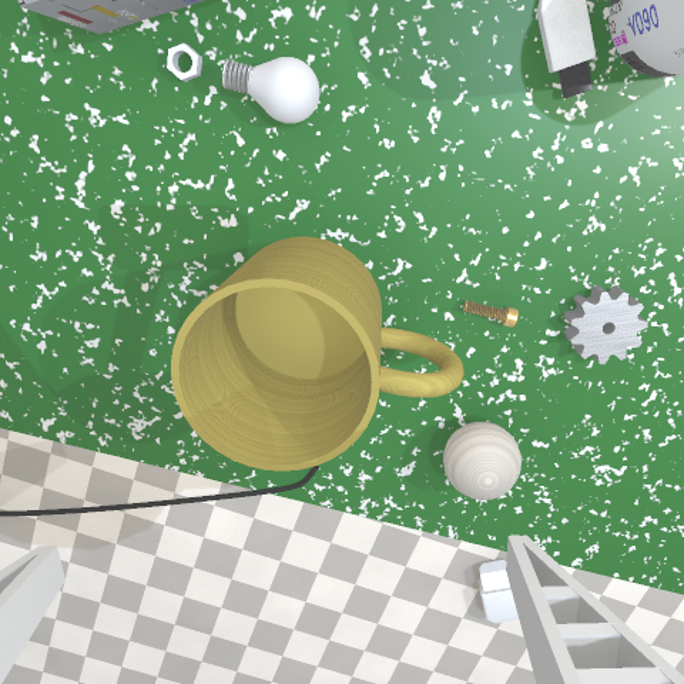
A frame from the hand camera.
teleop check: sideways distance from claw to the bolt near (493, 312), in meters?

0.079 to the right

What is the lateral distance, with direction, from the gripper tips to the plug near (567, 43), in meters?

0.102 to the right

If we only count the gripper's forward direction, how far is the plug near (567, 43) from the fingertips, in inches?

6.6

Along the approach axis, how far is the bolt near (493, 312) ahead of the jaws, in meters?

0.170

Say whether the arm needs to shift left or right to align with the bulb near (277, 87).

left

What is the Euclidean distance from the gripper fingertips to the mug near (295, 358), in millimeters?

177

